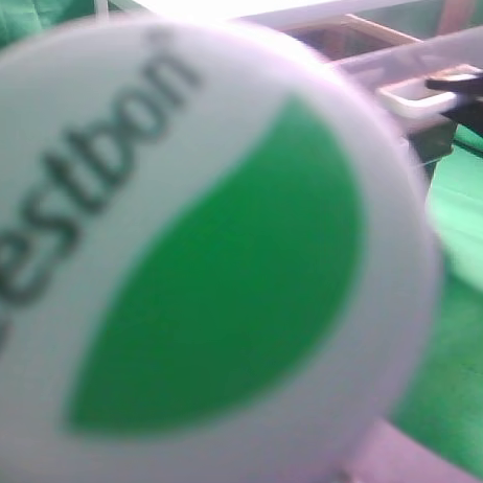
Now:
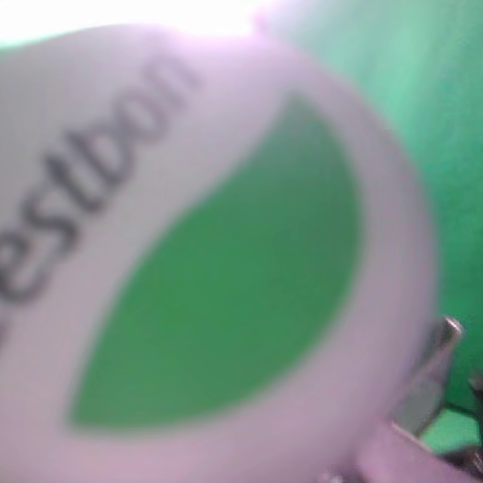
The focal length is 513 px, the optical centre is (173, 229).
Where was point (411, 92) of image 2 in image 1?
out of view
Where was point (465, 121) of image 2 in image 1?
out of view
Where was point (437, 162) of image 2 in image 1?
out of view
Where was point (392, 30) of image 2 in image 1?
out of view
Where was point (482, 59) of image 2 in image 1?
out of view
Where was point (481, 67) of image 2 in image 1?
out of view
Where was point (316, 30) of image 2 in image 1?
out of view
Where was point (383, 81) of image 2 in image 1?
out of view
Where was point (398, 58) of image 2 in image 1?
out of view
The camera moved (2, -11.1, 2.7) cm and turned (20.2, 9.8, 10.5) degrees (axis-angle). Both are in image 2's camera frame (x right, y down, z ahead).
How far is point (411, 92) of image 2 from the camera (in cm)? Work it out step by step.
Match in image 1: out of view, so can't triangulate
Estimated depth ≈ 60.6 cm
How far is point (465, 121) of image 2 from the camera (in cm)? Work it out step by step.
Match in image 1: out of view, so can't triangulate
Estimated depth ≈ 57.2 cm
